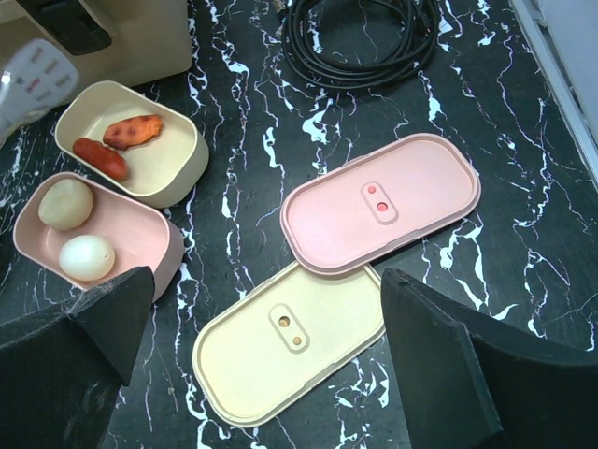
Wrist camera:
If this image were projected onto a thin translucent screen, which side of the egg at (87, 256) would the pink lid seem to be on, left or right, to someone standing beside the projector?
Answer: Right
If you cut the photo vertically between the pink lid and the egg at (87, 256), would the egg at (87, 256) be on the left-hand piece?
Answer: Yes
